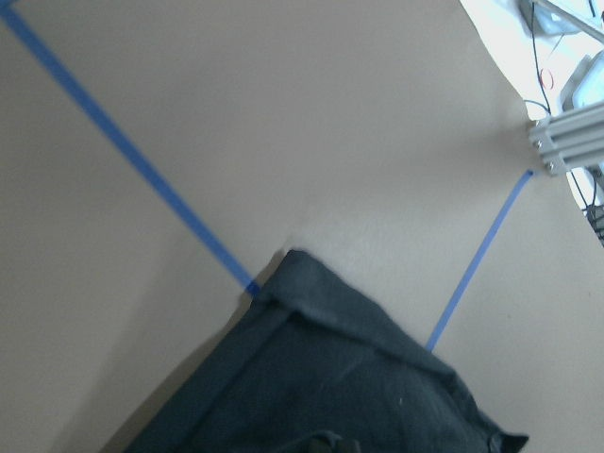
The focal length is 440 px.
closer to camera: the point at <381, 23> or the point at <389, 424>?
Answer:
point at <389, 424>
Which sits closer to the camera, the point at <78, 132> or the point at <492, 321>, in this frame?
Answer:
point at <78, 132>
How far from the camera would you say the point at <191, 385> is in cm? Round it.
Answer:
28
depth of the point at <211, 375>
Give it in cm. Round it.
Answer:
29
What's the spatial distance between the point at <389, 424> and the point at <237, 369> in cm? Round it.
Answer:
14
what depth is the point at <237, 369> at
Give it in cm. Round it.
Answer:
30
